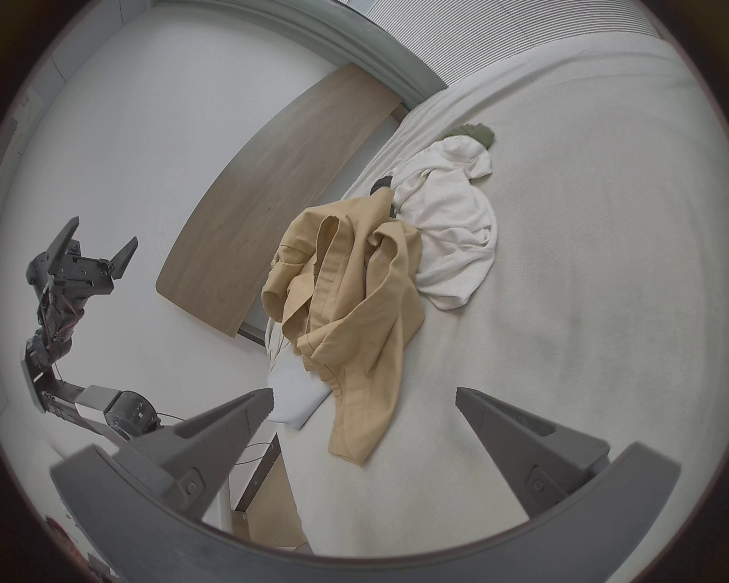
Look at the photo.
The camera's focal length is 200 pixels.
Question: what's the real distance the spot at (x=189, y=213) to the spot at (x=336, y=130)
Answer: approx. 0.731 m

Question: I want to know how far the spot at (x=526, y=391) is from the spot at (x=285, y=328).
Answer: approx. 0.262 m

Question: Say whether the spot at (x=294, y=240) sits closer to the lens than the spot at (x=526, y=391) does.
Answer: no

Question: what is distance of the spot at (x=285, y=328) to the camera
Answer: approx. 0.253 m

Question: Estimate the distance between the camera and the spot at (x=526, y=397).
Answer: approx. 0.089 m

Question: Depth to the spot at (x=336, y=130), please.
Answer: approx. 0.744 m

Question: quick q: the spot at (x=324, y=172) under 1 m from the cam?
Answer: yes

